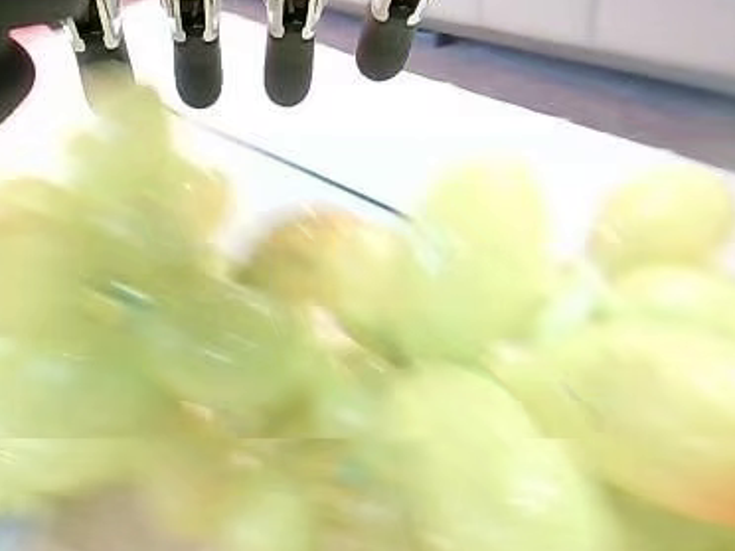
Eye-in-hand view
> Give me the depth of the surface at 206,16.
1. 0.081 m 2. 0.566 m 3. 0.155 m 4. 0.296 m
3. 0.155 m
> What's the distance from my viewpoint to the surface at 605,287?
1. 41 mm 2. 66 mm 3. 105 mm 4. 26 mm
3. 105 mm
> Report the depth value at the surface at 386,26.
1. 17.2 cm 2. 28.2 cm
1. 17.2 cm
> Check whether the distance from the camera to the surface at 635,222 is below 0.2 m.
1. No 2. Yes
2. Yes
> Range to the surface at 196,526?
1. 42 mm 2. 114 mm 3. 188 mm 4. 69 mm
2. 114 mm
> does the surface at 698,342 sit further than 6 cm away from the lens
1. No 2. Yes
2. Yes
